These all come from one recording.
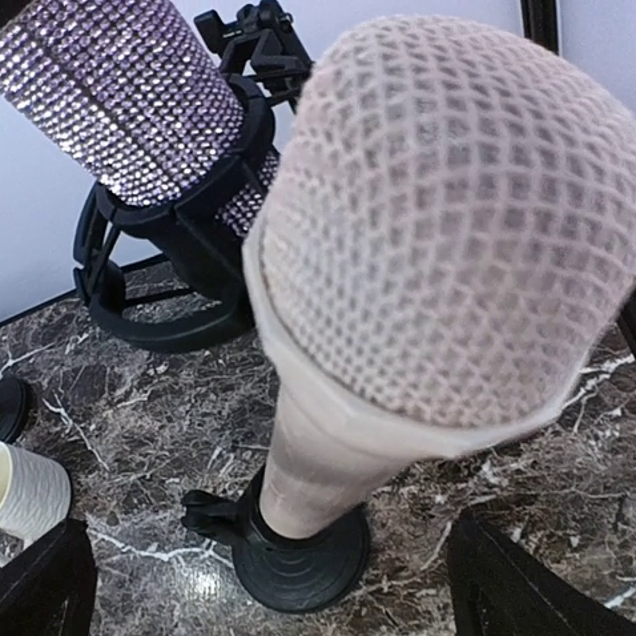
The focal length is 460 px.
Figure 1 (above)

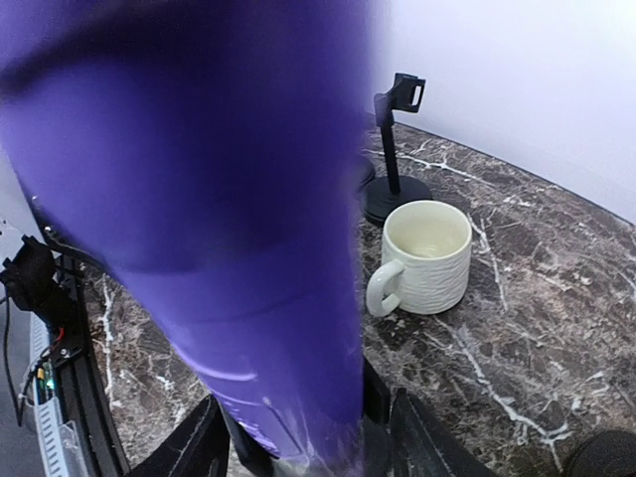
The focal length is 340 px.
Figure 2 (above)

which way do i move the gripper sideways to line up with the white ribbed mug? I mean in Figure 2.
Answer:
Right
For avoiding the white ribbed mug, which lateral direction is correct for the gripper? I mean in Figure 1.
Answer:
Right
